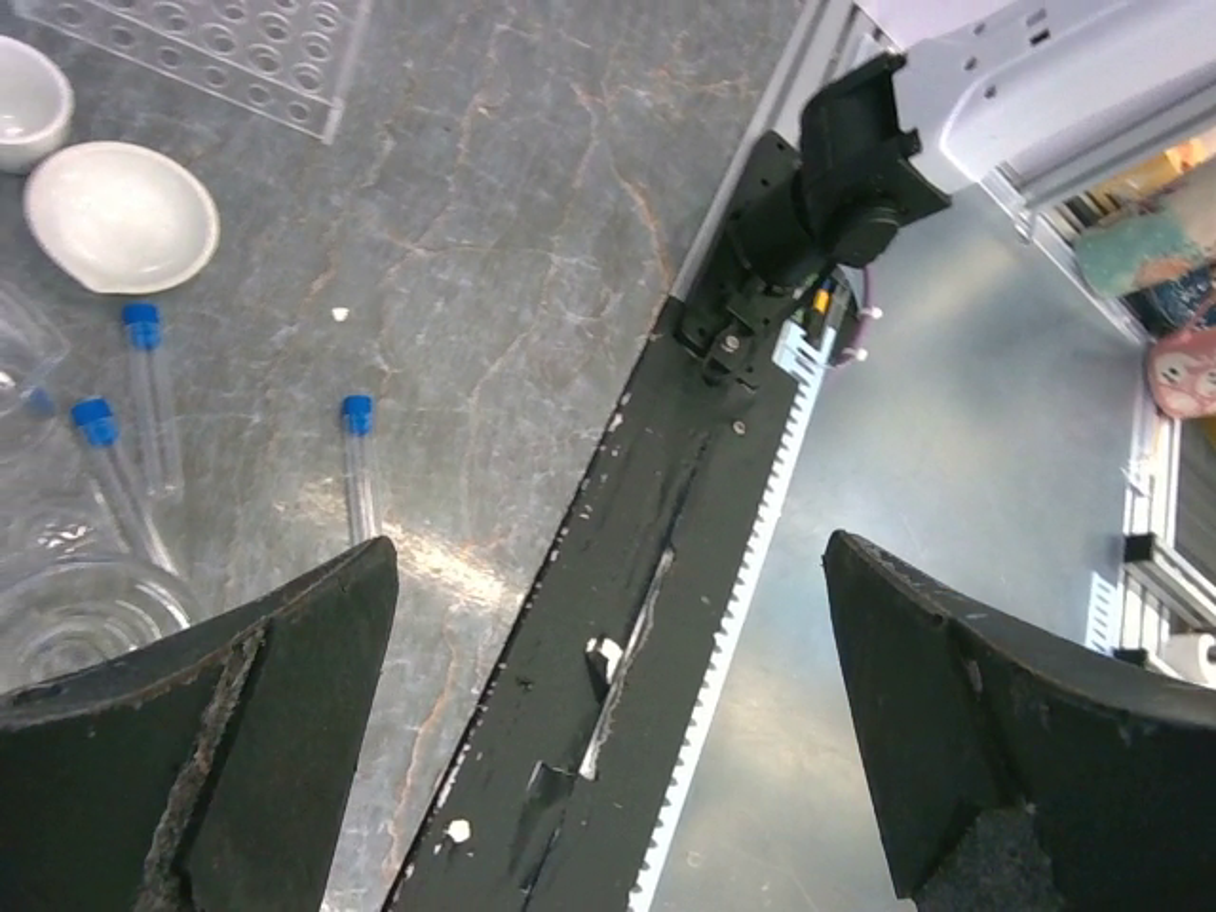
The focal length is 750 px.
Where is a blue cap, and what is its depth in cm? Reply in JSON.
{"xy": [90, 413], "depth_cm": 29.4}
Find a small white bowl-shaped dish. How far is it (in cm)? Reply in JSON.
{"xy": [124, 219], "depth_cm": 30.9}
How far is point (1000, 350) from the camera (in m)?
0.65
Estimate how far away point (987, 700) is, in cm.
8.4
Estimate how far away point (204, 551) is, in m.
0.31
